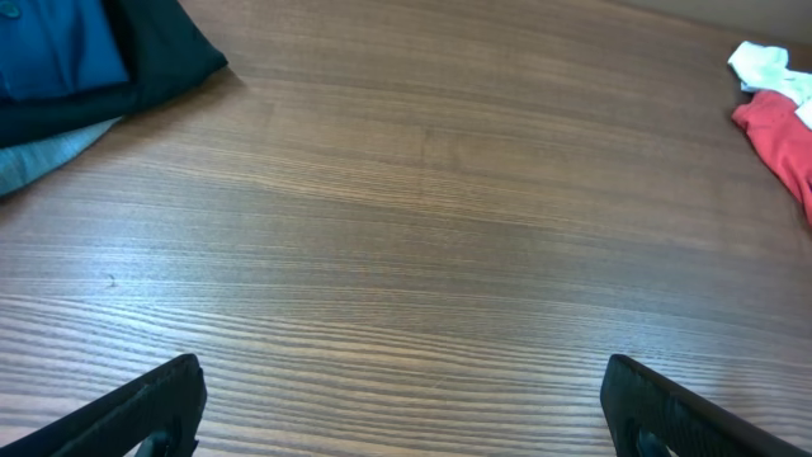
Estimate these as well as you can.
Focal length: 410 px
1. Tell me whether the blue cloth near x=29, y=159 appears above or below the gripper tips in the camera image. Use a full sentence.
The blue cloth near x=29, y=159 appears above the gripper tips in the camera image.
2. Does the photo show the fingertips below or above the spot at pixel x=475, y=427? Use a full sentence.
In the photo, the fingertips are above the spot at pixel x=475, y=427.
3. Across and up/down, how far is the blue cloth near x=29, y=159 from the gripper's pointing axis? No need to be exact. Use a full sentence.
In the gripper's frame, pointing the fingers straight at the blue cloth near x=29, y=159 calls for a shift of 13 inches to the left and 1 inch down.
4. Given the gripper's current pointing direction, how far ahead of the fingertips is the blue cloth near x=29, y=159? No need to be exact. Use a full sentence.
To be level with the blue cloth near x=29, y=159, the gripper must still advance 10 inches.
